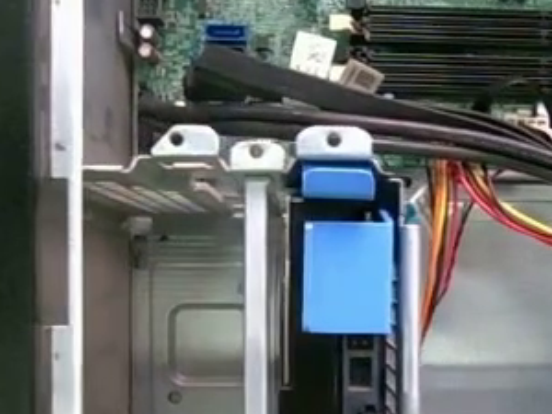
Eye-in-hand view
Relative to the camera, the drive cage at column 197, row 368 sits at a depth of 319 mm.
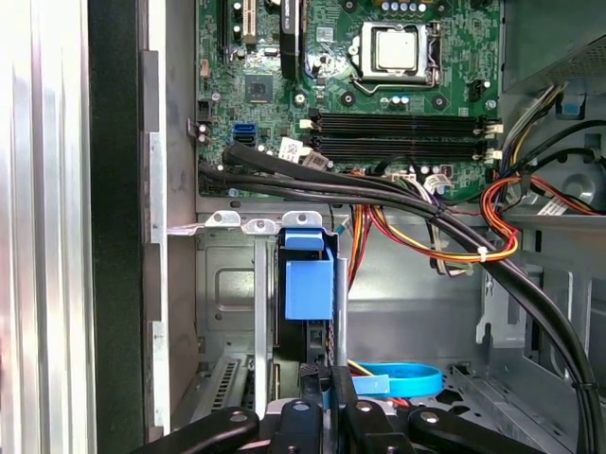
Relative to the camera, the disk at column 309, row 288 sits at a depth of 164 mm.
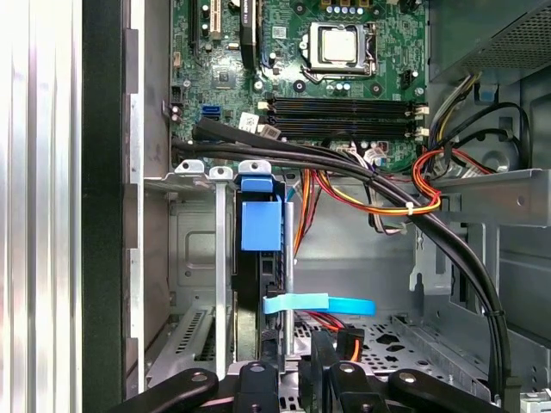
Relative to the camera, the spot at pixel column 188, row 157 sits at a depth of 299 mm.
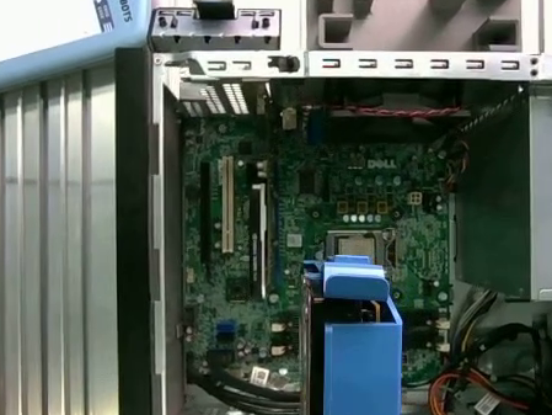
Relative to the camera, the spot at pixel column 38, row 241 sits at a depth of 471 mm.
